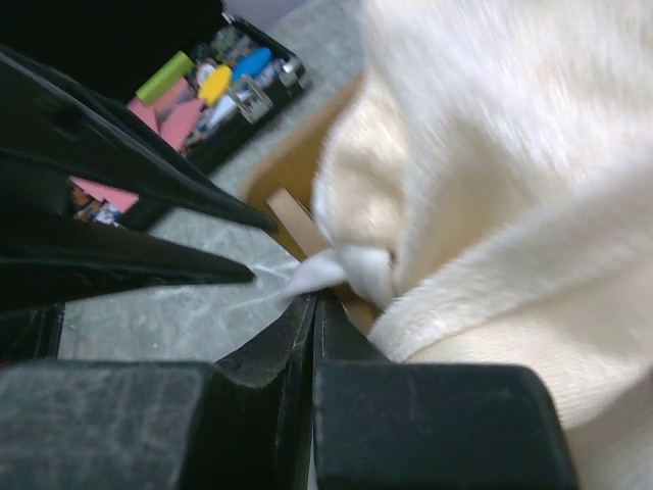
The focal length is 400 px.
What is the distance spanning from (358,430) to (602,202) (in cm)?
5.9

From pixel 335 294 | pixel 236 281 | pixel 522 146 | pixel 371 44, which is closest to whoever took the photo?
pixel 522 146

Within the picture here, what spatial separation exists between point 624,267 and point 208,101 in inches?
16.97

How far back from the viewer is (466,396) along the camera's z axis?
3.2cm

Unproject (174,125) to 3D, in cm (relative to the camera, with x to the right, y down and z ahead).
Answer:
(-17.2, -12.7, 43.0)

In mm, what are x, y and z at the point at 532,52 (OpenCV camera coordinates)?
(38, -36, 76)

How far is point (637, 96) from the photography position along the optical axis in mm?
66

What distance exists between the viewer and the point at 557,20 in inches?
2.97

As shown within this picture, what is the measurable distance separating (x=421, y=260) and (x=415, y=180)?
0.059 feet

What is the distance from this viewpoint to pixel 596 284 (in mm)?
71

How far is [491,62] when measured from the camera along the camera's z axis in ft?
0.26

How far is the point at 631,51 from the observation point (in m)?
0.07

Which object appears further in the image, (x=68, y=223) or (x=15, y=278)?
(x=68, y=223)

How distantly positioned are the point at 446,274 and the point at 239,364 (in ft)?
0.14

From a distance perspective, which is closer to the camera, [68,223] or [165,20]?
[68,223]

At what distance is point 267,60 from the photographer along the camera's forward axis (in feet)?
1.29

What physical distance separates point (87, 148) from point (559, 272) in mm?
113

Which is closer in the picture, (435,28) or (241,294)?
(435,28)

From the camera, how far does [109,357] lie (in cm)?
32.4

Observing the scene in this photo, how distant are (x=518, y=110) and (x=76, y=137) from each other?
0.337ft

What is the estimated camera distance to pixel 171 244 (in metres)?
0.16

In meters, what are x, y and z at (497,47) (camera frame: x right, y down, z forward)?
(0.032, -0.039, 0.079)

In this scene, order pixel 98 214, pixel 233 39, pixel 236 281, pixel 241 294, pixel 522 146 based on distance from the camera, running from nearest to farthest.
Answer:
pixel 522 146 < pixel 236 281 < pixel 241 294 < pixel 98 214 < pixel 233 39
